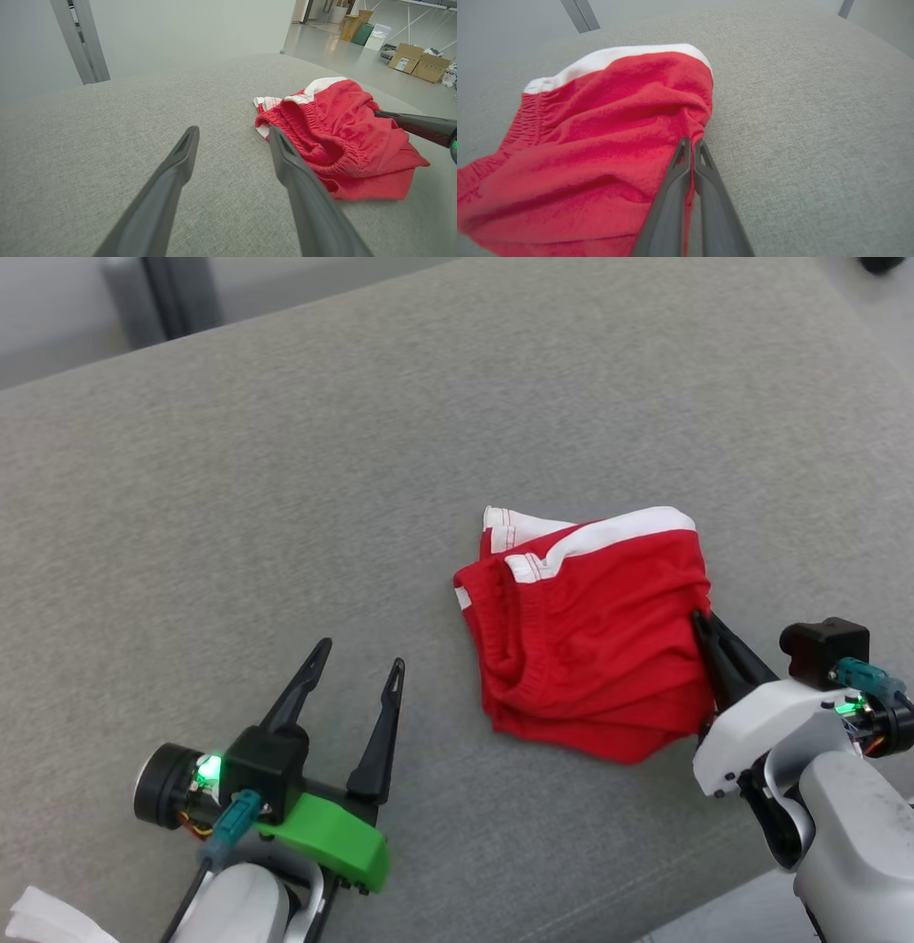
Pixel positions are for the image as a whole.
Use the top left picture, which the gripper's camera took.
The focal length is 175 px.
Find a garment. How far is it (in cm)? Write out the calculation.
Position in the image: (342, 135)
Edges: (291, 94), (407, 193)
Size in pixels = √((407 - 291)² + (193 - 94)²) = 153 px
True size ≈ 15.6 cm
Depth = focal length × true size / size in pixels = 175 × 15.6 / 153 = 17.8 cm
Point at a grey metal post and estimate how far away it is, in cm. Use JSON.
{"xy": [82, 43], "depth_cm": 45.5}
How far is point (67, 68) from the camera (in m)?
0.46
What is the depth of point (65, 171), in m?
0.14
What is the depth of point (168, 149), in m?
0.17
